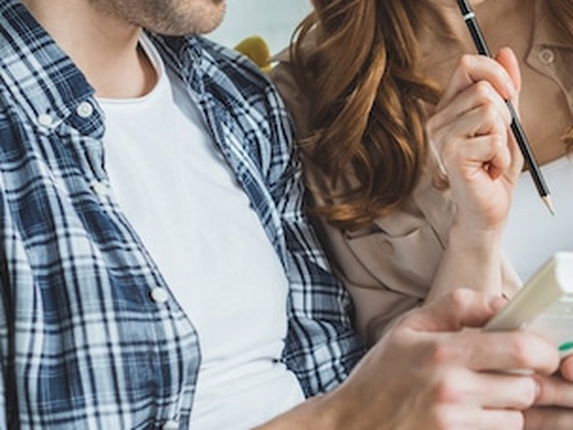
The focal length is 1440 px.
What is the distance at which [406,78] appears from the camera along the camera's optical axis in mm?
1560

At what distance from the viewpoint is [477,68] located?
1305 millimetres

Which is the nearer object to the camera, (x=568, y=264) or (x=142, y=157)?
(x=568, y=264)

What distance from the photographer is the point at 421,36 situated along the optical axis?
1.60 m

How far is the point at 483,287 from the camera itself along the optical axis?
4.56 ft

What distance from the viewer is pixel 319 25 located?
1631mm

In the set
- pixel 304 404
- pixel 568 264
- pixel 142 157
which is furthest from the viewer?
pixel 142 157

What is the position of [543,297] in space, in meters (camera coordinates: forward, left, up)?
(0.96, -0.17, -0.06)

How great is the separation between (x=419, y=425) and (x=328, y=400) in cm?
9

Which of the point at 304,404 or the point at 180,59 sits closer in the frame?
the point at 304,404

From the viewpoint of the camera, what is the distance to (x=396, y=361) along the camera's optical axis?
1.09 meters

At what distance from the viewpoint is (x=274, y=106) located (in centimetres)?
153

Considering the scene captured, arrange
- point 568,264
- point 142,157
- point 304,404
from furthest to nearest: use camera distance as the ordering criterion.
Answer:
point 142,157, point 304,404, point 568,264

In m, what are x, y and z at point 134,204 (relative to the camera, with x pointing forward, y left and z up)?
(1.31, 0.14, 0.01)

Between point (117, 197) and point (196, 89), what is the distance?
0.20 meters

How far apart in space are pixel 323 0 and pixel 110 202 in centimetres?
48

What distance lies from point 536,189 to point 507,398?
458mm

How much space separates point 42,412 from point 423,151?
0.54 m

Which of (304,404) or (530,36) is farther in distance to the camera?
(530,36)

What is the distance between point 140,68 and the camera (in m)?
1.43

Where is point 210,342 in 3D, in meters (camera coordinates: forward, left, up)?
(1.31, 0.07, -0.11)

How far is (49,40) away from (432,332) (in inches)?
17.3

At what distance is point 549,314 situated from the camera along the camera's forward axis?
99 cm
